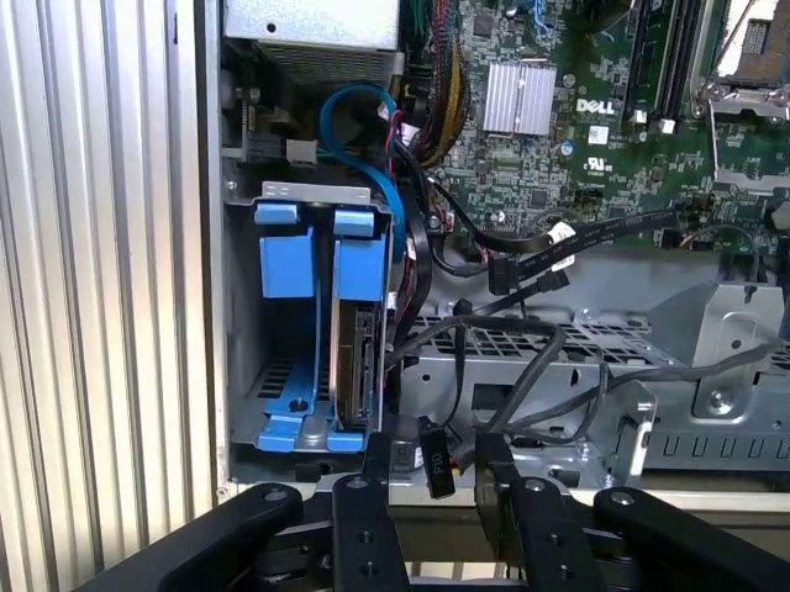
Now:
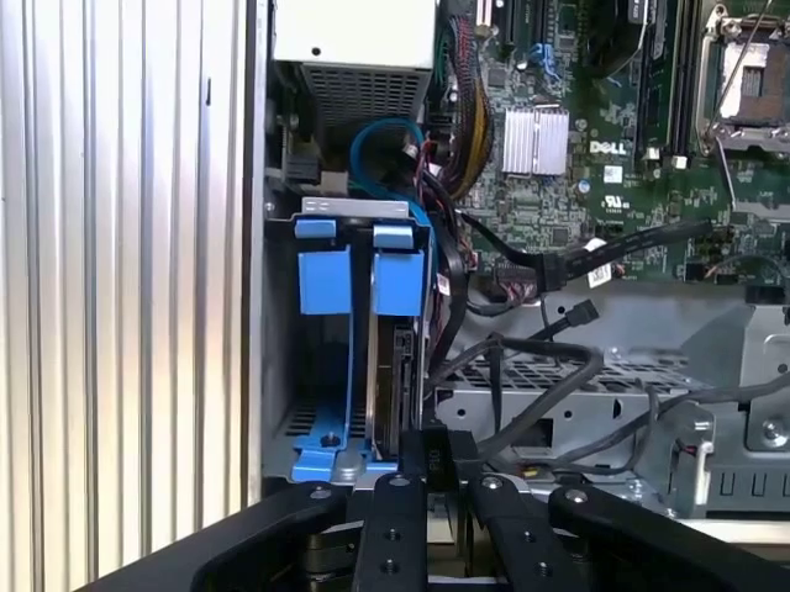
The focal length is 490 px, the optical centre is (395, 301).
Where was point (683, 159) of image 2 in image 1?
[671, 123]
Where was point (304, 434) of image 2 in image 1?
[275, 396]
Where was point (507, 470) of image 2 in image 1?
[466, 434]
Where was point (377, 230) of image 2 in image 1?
[338, 215]
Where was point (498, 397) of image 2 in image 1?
[461, 366]
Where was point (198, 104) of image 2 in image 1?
[164, 48]
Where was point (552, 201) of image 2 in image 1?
[533, 162]
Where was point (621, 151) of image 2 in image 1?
[609, 110]
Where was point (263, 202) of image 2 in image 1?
[221, 185]
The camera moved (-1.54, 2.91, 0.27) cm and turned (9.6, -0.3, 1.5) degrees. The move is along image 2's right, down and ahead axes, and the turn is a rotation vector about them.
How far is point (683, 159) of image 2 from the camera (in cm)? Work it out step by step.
In image 1: (671, 123)
Lens distortion: small
Without the rotation = (671, 123) rotated by (-9.6, 0.3, -1.5) degrees = (658, 204)
Parallax in y = 204 − 159 = 45 px
Pixels from centre = 204 − 301 = -97 px
Depth = (focal length × move down − pixels from centre × move ahead) / parallax = (490 × 2.91 − (-97) × 0.27) / 45 = (1425.9 − (-26.19)) / 45 = 1452.09 / 45 = 32.3 cm
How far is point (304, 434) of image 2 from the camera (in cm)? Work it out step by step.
In image 1: (275, 396)
Lens distortion: small
Without the rotation = (275, 396) rotated by (-9.6, 0.3, -1.5) degrees = (276, 488)
Parallax in y = 488 − 434 = 54 px
Pixels from centre = 488 − 301 = 187 px
Depth = (focal length × move down − pixels from centre × move ahead) / parallax = (490 × 2.91 − 187 × 0.27) / 54 = (1425.9 − 50.49) / 54 = 1375.41 / 54 = 25.5 cm
